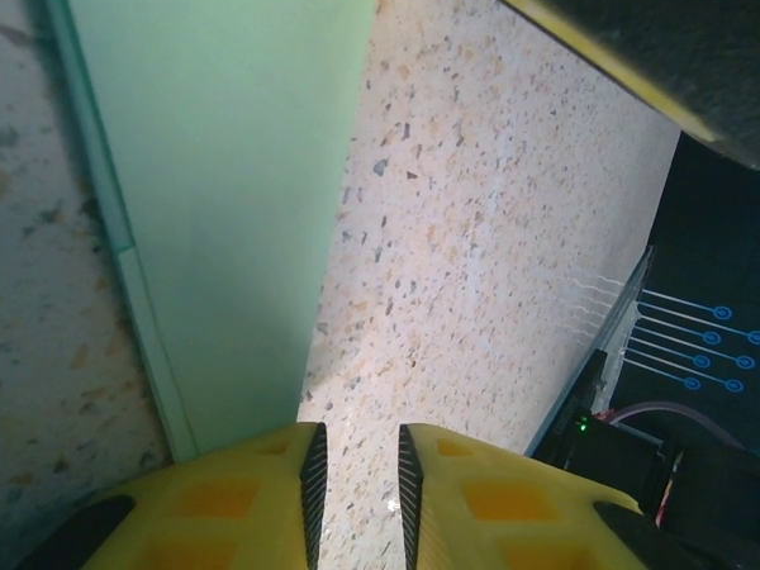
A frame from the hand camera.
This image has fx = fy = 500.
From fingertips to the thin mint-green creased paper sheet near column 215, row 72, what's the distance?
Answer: About 6.9 centimetres.
